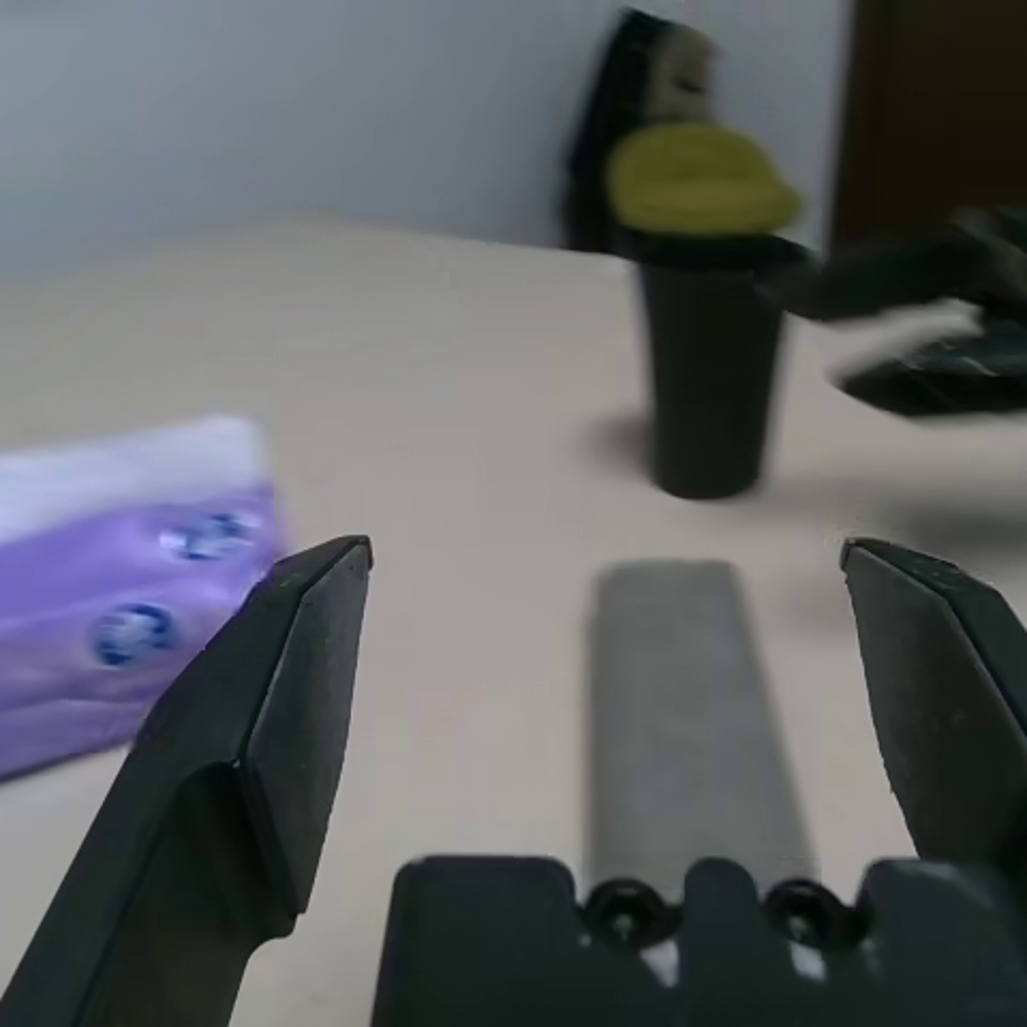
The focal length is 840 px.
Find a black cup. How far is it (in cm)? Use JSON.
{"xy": [711, 289], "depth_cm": 35.7}
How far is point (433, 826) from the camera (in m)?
0.26
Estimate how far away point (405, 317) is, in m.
0.71
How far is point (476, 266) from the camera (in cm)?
85.2
